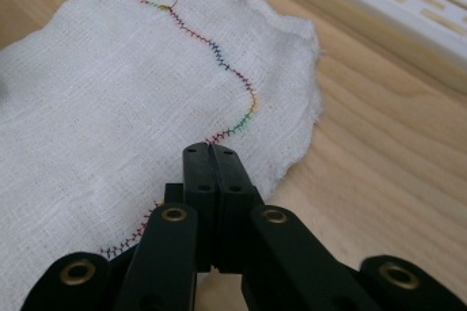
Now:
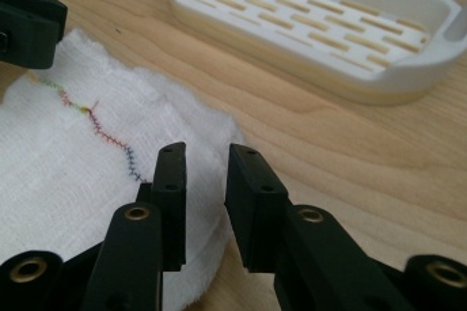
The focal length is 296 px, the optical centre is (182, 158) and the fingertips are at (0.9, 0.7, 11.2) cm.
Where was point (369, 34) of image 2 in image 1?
out of view
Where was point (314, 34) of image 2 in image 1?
[428, 11]
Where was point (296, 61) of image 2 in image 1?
[405, 39]
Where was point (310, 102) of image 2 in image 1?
[412, 86]
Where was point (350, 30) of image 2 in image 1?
out of view
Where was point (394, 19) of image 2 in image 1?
out of view
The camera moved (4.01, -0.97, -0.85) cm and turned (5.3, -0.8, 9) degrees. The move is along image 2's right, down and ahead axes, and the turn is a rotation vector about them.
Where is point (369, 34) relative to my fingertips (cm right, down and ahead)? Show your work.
Same point in image 1: out of view, so can't triangulate
Depth: about 15.4 cm
Right of the camera = (x - centre x) * depth / focal length = (369 - 182) * 15.4 / 296 = 9.7 cm
Down from the camera = (y - centre y) * depth / focal length = (34 - 158) * 15.4 / 296 = -6.5 cm
From the fingertips = (right, down, depth) - fingertips = (9.7, -6.5, 15.4) - (0.9, 0.7, 11.2) = (8.8, -7.2, 4.2) cm
Between the fingers? no
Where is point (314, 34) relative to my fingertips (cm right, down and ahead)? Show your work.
Same point in image 1: (428, 11)
Lens distortion: small
Without the rotation = (428, 11) rotated by (-5.3, 0.8, -9) degrees = (400, 7)
Shift in x = 400 - 314 = 86 px
Pixels from centre = 400 - 182 = 218 px
Depth = (focal length * move right - pixels from centre * move ahead) / shift = (296 * 4.01 - 218 * (-0.85)) / 86 = (1186.96 - (-185.3)) / 86 = 1372.26 / 86 = 16.0 cm
Right of the camera = (x - centre x) * depth / focal length = (314 - 182) * 16.0 / 296 = 7.1 cm
Down from the camera = (y - centre y) * depth / focal length = (34 - 158) * 16.0 / 296 = -6.7 cm
From the fingertips = (right, down, depth) - fingertips = (7.1, -6.7, 16.0) - (0.9, 0.7, 11.2) = (6.2, -7.4, 4.8) cm
Between the fingers? no
